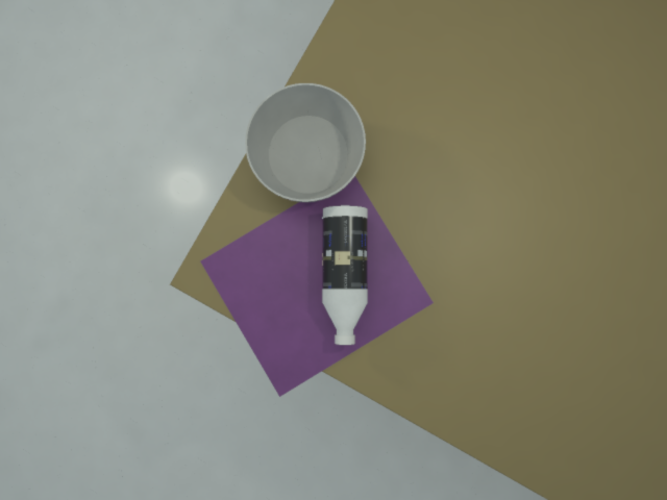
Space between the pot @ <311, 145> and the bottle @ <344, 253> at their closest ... 1.3 centimeters
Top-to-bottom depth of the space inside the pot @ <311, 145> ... 7.2 centimeters
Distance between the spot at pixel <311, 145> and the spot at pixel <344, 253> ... 20.1 centimeters
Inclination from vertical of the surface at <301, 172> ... 90 deg
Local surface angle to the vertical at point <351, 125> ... 18 deg
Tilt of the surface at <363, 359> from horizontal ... 0 deg
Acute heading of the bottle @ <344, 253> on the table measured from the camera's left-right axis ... 90 deg
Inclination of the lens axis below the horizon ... 86 deg
